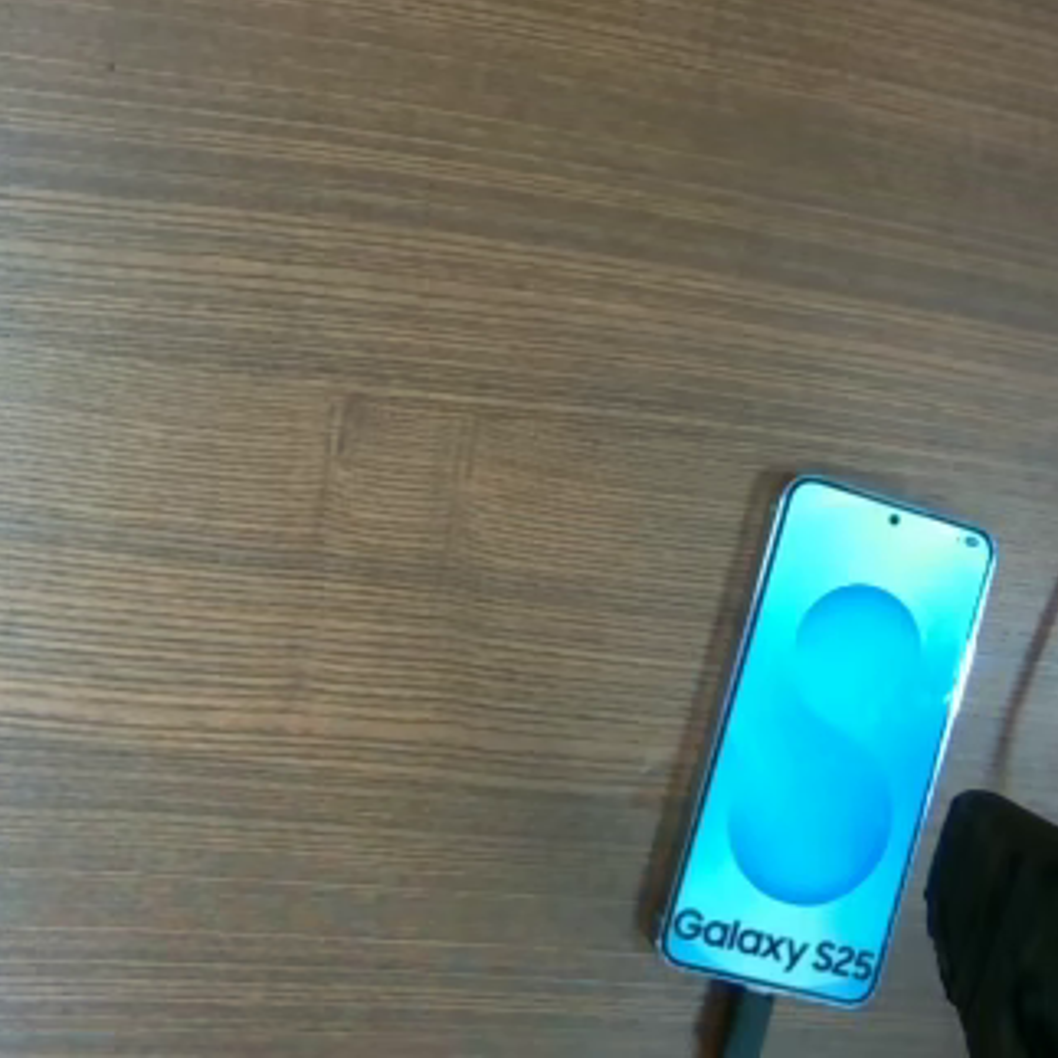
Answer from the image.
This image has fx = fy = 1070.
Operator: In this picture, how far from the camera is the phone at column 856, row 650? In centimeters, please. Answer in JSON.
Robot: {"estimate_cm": 31.0}
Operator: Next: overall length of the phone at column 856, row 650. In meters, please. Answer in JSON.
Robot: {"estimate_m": 0.146}
